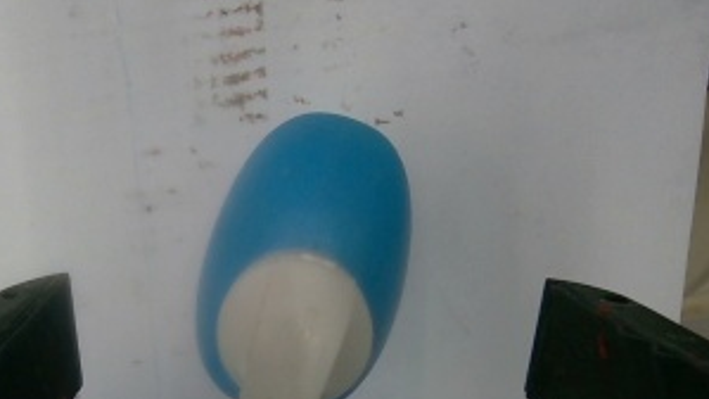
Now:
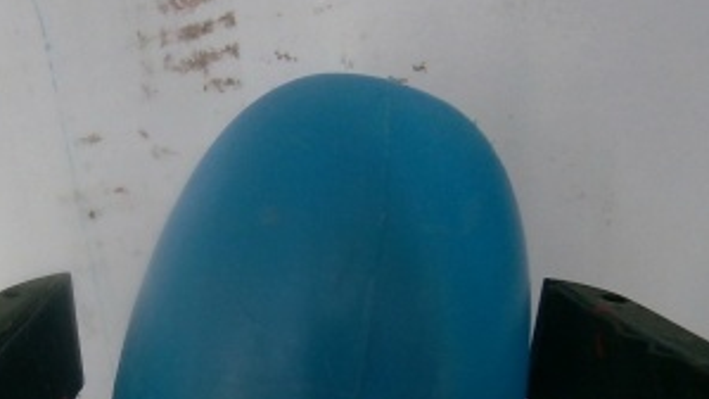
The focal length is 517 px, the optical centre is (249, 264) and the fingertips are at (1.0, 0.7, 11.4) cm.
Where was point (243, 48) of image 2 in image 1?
[270, 92]
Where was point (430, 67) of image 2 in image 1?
[406, 114]
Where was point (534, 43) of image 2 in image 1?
[482, 100]
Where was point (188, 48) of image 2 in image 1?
[230, 90]
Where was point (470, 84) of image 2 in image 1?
[435, 127]
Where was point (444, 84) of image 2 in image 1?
[415, 126]
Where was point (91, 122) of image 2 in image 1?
[154, 140]
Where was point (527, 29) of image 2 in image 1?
[477, 89]
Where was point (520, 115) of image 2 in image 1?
[471, 152]
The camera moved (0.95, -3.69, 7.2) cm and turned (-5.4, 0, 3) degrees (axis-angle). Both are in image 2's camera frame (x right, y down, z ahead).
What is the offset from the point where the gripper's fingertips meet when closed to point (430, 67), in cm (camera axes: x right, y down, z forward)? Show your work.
In image 1: (406, 114)
Lens distortion: small
Corrected for the turn = (406, 114) rotated by (5.4, 0, -3) degrees = (402, 51)
Parallax in x = 402 - 430 = -28 px
Pixels from centre = 402 - 249 = 153 px
Depth = (focal length * move right - pixels from centre * move ahead) / parallax = (517 * 0.95 - 153 * 7.2) / (-28) = (491.15 - 1101.6) / (-28) = -610.45 / (-28) = 21.8 cm
Right of the camera = (x - centre x) * depth / focal length = (430 - 249) * 21.8 / 517 = 7.6 cm
Down from the camera = (y - centre y) * depth / focal length = (67 - 264) * 21.8 / 517 = -8.3 cm
From the fingertips = (right, down, depth) - fingertips = (7.6, -8.3, 21.8) - (1.0, 0.7, 11.4) = (6.6, -9.0, 10.4) cm
Between the fingers? no
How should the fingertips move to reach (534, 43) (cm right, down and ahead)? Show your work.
In image 1: (482, 100)
Lens distortion: small
Corrected for the turn = (482, 100) rotated by (5.4, 0, -3) degrees = (480, 32)
Parallax in x = 480 - 534 = -54 px
Pixels from centre = 480 - 249 = 231 px
Depth = (focal length * move right - pixels from centre * move ahead) / parallax = (517 * 0.95 - 231 * 7.2) / (-54) = (491.15 - 1663.2) / (-54) = -1172.05 / (-54) = 21.7 cm
Right of the camera: about 12.1 cm
Down from the camera: about -9.4 cm
From the fingertips = (right, down, depth) - fingertips = (12.1, -9.4, 21.7) - (1.0, 0.7, 11.4) = (11.1, -10.1, 10.3) cm
Between the fingers? no
